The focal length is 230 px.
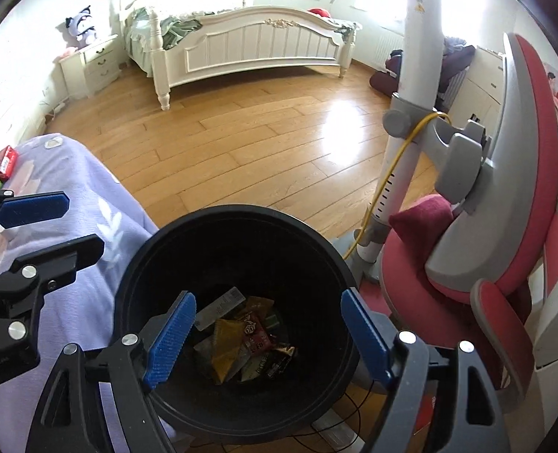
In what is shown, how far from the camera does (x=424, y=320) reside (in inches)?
11.02

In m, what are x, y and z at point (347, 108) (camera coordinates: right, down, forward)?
(0.532, -0.906, 1.520)

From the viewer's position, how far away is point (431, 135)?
275 mm

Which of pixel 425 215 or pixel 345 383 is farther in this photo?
pixel 425 215

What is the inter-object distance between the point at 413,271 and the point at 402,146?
20.8cm

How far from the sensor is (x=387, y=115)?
1.019ft

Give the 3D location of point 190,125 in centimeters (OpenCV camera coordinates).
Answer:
(-49.8, -58.6, 113.7)

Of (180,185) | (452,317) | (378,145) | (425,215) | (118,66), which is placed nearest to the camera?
(452,317)

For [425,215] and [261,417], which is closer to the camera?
[261,417]

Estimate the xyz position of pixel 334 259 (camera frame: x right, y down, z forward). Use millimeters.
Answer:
(65, 38, 259)

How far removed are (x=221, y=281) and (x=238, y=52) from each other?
5.284ft

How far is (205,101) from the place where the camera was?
1.330 m

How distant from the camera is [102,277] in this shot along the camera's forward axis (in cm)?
14.7

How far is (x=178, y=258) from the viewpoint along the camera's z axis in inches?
11.26

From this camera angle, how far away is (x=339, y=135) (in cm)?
125.4

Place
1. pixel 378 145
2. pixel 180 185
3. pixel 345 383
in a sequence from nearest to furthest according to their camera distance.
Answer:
pixel 345 383 → pixel 180 185 → pixel 378 145

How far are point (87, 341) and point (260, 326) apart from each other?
0.349m

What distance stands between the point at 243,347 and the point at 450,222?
47.6cm

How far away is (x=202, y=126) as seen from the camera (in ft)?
3.731

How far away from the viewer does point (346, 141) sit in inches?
48.07

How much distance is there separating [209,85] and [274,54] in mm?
583

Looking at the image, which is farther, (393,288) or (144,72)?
(144,72)

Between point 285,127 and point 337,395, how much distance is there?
1273 mm
